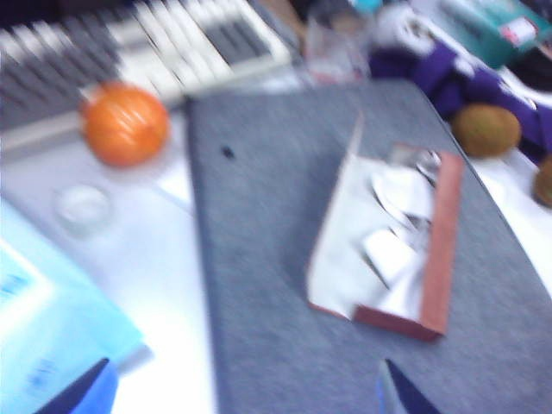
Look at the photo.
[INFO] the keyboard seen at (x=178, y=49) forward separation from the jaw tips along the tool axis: 0.41 m
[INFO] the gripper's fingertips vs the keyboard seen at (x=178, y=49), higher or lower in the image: Lower
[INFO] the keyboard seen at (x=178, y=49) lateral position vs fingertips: Left by 0.11 m
